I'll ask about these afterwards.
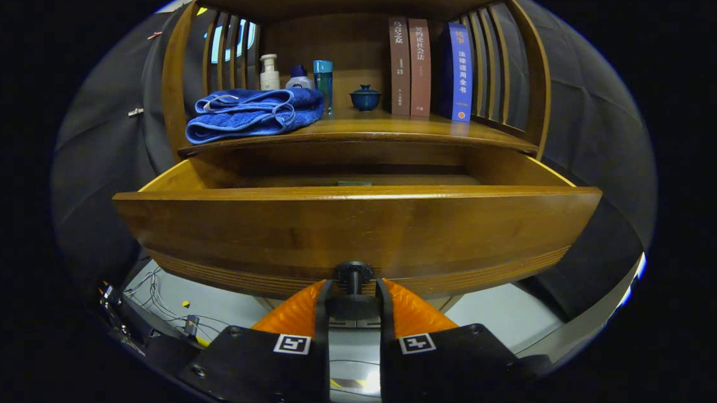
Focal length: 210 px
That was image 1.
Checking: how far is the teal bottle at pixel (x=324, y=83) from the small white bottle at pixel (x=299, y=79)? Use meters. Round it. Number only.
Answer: 0.07
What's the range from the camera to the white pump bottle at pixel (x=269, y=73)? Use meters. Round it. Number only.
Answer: 0.34
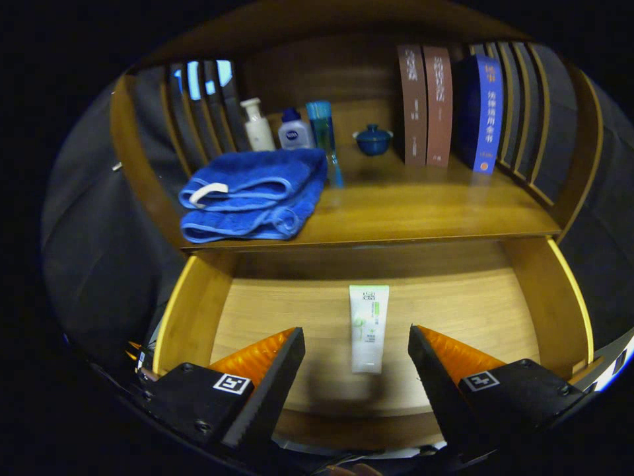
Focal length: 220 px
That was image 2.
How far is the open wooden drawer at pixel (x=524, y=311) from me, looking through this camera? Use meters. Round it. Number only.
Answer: 0.19
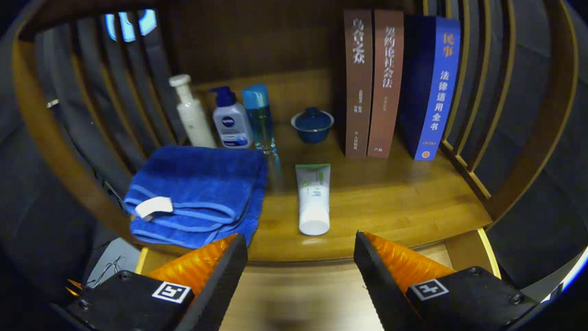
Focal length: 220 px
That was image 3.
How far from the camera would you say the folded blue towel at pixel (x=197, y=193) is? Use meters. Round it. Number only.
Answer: 0.25
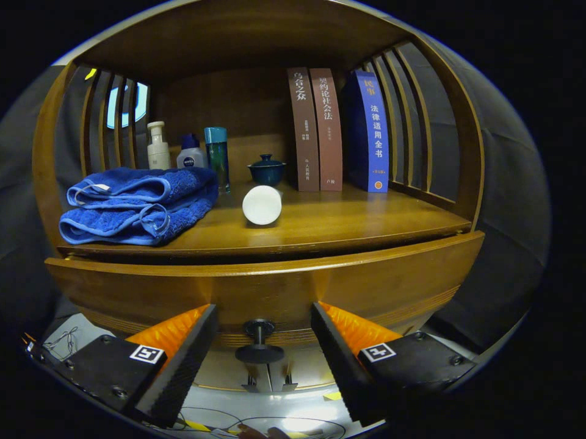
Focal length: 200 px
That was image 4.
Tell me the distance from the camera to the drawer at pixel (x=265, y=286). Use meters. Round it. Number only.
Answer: 0.12
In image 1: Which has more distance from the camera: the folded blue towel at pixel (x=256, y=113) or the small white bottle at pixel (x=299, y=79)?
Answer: small white bottle
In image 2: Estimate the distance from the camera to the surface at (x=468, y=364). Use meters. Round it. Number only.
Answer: 0.07
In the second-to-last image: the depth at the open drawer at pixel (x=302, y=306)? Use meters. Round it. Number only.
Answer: 0.28
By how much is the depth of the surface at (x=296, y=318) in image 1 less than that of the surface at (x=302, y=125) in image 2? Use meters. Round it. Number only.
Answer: 0.26
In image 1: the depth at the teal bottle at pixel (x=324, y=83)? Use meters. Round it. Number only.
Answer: 0.36
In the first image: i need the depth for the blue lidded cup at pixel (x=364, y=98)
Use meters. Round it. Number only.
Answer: 0.39
